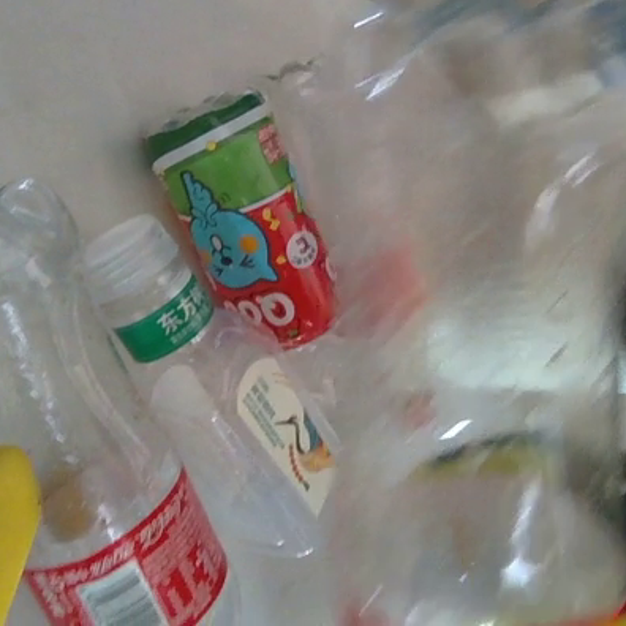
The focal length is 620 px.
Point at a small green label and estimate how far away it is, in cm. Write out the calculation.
Position in the image: (174, 324)
Edges: (130, 351), (208, 297)
Apparent size = sqrt((208 - 130)^2 + (351 - 297)^2) = 95 px
True size: about 3.7 cm
Distance = focal length * true size / apparent size = 620 * 3.7 / 95 = 24.1 cm
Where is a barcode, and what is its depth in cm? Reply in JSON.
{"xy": [119, 601], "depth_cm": 19.8}
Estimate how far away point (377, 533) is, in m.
0.17
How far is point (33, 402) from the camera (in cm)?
19.8
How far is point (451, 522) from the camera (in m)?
0.17
